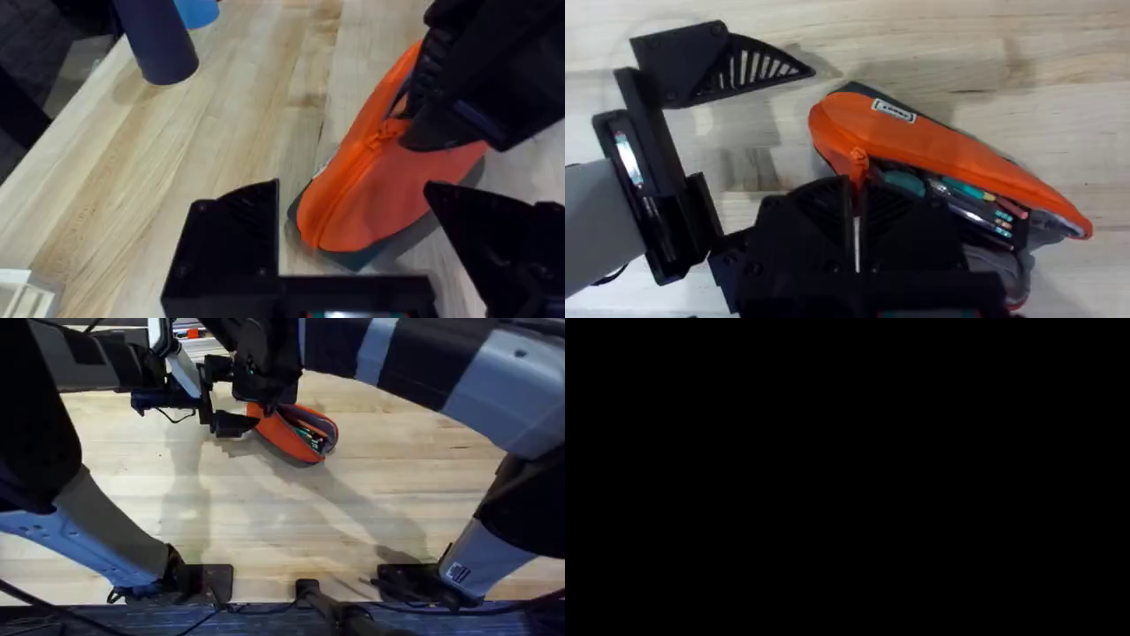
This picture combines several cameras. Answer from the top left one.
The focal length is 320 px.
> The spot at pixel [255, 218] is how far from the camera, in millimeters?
150 millimeters
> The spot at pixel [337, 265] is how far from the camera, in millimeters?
262 millimeters
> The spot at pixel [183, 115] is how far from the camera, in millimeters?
375 millimeters
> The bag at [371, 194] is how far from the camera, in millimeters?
214 millimeters
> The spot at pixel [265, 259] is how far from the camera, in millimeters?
124 millimeters
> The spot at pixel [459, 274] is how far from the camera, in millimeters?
251 millimeters
